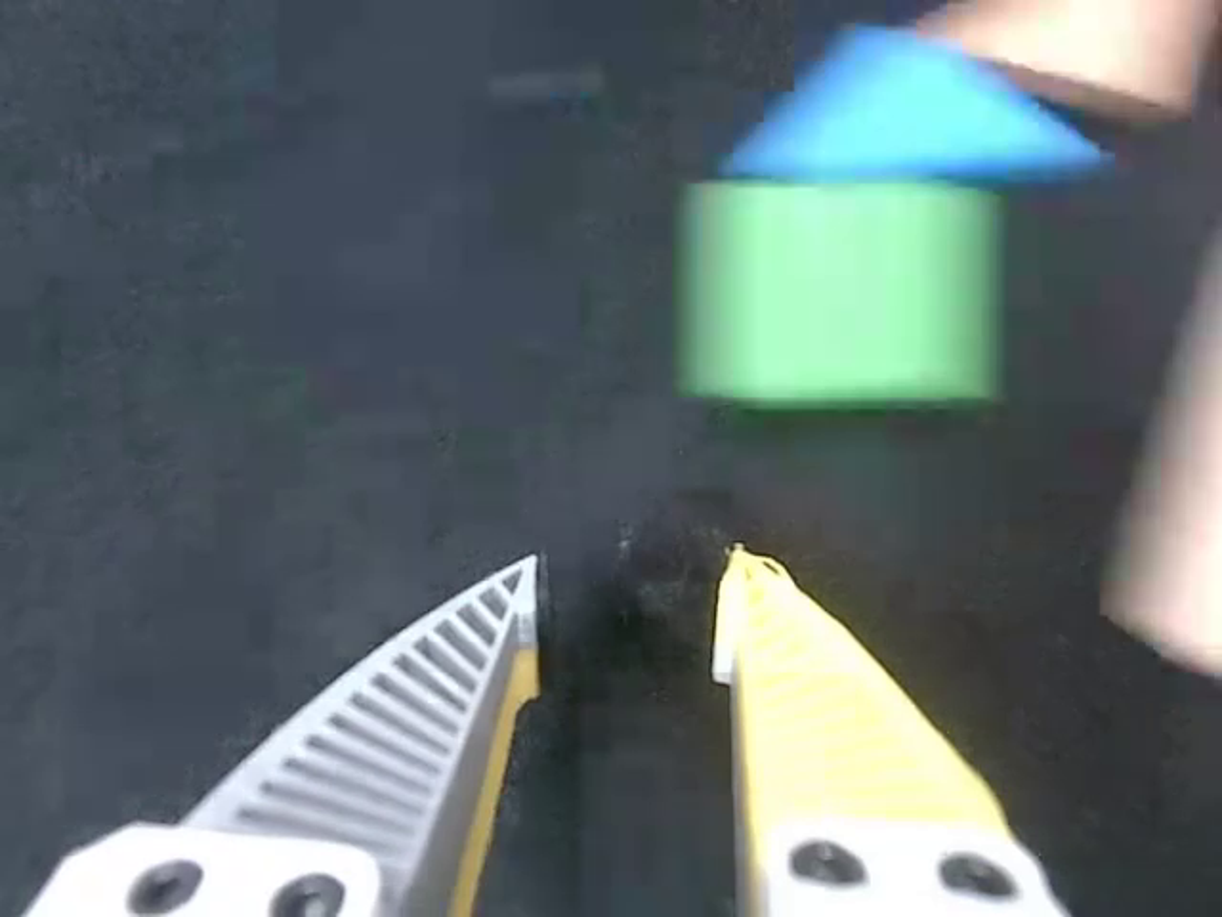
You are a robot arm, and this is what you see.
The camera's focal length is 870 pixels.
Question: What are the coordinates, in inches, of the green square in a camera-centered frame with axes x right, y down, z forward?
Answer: (1.5, -1.0, 5.6)

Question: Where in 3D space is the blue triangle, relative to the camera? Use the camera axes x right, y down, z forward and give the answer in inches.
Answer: (2.0, -2.3, 5.8)

